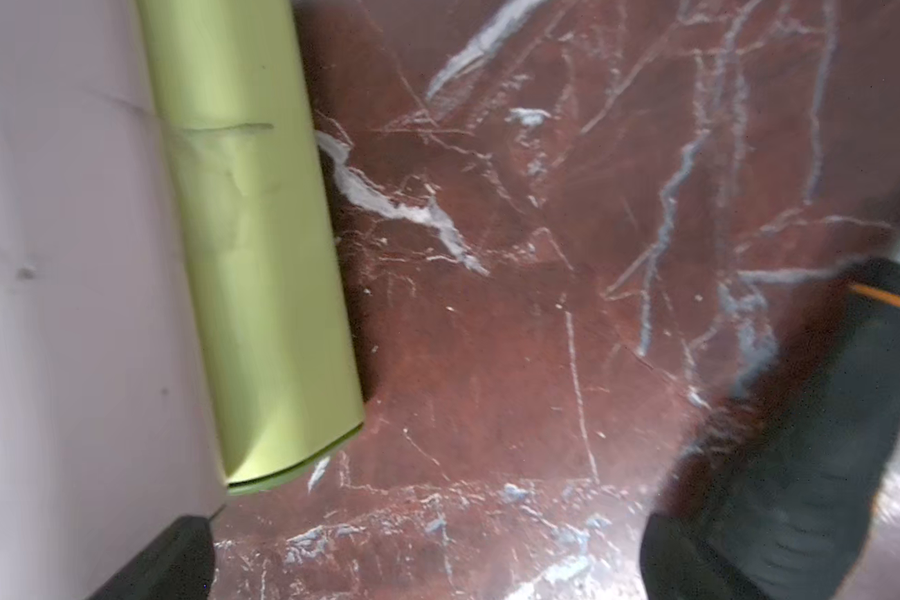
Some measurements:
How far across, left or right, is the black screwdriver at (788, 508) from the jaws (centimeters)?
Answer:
9.5 cm right.
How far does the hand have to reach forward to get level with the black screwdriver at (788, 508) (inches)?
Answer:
0.9 in.
